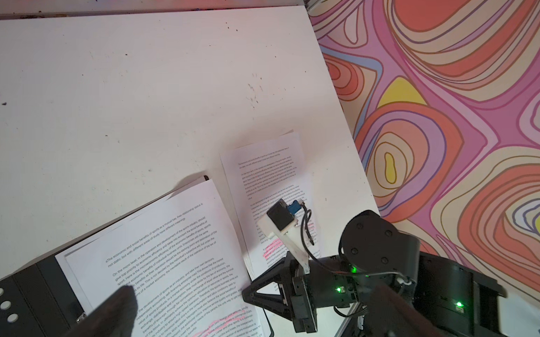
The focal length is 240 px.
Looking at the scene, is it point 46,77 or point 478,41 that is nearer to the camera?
point 46,77

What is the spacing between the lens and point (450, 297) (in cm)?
26.9

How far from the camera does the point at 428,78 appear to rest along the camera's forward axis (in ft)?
1.984

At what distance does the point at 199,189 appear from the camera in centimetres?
37.9

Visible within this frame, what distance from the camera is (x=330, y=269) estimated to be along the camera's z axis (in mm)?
302

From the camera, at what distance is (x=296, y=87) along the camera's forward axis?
58.3 centimetres

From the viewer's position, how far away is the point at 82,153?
0.282 m

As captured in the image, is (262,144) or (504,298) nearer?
(504,298)

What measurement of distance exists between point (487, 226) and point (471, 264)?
127mm

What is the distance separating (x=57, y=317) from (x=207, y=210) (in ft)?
0.705

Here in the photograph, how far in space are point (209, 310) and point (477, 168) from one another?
673 millimetres

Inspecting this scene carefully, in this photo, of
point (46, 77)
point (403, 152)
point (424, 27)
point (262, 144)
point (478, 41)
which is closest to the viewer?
point (46, 77)

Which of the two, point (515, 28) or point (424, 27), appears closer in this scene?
point (515, 28)

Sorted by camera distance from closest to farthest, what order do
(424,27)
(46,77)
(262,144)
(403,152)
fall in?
(46,77), (262,144), (424,27), (403,152)

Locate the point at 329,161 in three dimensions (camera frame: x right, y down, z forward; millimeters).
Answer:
(150, -17, 628)

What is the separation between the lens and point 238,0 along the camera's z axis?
20.27 inches

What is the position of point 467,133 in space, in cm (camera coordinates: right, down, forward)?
(45.9, -7.8, 59.8)

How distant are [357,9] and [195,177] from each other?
1.970ft

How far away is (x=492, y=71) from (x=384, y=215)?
453 mm

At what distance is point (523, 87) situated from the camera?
0.513 meters

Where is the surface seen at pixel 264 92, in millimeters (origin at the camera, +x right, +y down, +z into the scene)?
(-14, -154, 510)

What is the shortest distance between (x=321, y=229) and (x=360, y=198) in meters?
0.202

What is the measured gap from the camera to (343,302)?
0.997 feet
